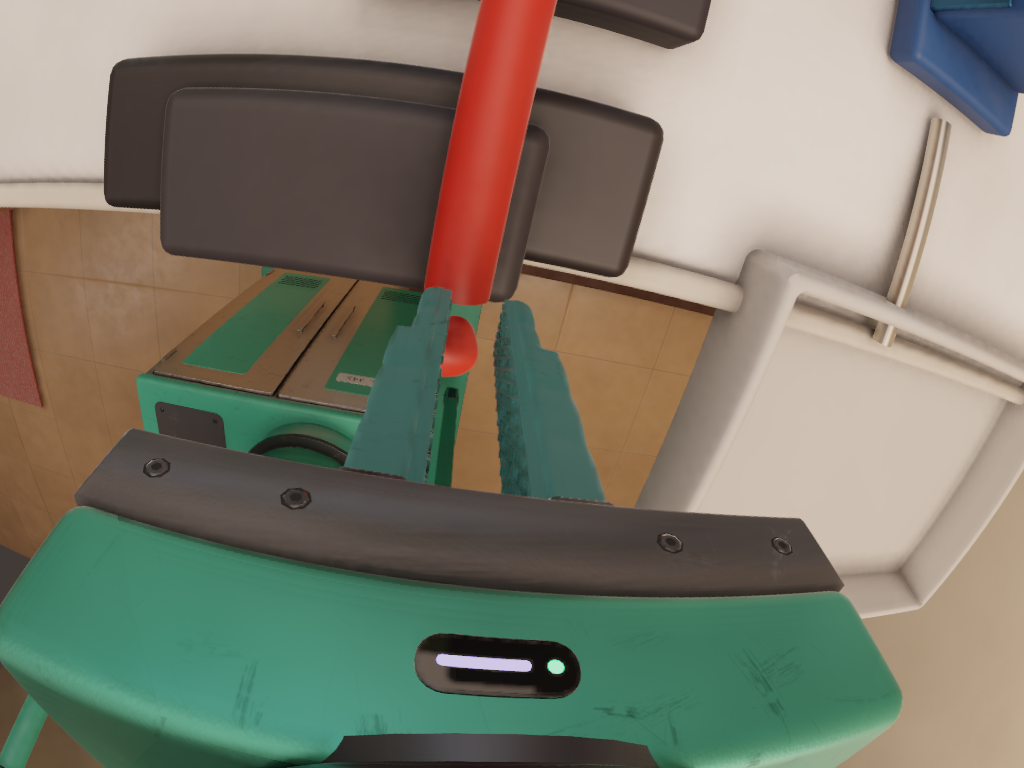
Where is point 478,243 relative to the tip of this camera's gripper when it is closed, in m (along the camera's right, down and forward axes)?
(0.002, -0.032, -0.004)

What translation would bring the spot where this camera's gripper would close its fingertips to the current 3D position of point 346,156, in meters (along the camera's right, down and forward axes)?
(-0.061, -0.079, 0.005)

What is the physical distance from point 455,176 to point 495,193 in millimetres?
17

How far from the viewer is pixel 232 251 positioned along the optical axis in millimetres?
228

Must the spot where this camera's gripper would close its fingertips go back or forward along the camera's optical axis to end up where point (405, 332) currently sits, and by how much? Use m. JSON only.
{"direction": "back", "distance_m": 0.053}

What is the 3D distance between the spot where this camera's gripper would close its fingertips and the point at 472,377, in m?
1.230

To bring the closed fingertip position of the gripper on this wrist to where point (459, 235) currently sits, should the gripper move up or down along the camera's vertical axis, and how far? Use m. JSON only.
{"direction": "up", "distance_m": 0.034}

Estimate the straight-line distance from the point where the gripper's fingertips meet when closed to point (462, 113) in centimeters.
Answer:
8.5

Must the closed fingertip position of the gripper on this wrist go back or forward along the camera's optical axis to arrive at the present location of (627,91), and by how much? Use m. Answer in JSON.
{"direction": "forward", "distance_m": 0.065}

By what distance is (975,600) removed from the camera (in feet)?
2.345

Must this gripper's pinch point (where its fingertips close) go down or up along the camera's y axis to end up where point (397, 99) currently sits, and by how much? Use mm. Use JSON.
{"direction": "up", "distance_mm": 112}

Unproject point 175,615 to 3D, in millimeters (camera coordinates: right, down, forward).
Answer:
(-39, 27, 46)

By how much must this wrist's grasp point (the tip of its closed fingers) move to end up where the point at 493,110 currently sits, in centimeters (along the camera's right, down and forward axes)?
(0.9, -7.9, -3.0)

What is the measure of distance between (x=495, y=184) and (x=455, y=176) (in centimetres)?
1.6

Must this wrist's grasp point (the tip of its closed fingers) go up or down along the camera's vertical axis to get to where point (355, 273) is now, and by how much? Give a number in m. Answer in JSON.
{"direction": "up", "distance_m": 0.029}

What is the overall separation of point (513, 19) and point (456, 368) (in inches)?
5.70

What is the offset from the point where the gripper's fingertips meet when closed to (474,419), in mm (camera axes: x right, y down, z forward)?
(-95, 130, 1293)

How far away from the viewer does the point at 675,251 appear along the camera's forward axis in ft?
1.057

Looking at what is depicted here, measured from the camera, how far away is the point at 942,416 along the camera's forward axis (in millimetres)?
424

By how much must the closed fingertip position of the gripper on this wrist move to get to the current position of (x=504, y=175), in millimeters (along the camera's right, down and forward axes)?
(13, -57, -15)
